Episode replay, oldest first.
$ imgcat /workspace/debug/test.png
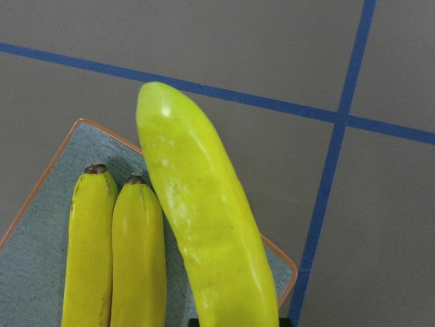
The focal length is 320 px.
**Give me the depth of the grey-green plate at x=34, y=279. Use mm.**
268

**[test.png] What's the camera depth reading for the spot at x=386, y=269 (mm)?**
268

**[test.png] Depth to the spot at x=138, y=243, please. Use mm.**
229

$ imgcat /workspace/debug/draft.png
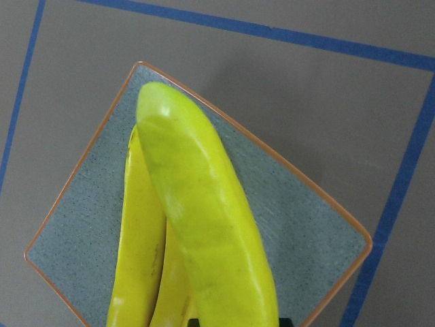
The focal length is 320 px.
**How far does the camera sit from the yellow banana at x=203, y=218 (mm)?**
158

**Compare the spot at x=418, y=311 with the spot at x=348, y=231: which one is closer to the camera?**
spot at x=348, y=231

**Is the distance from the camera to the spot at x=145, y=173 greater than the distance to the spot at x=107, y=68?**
No.

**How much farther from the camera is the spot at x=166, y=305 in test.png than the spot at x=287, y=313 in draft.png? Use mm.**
39

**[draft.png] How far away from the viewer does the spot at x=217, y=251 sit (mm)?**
155

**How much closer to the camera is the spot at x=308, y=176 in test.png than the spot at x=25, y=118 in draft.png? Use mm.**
88

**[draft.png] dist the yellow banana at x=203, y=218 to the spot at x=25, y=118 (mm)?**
317

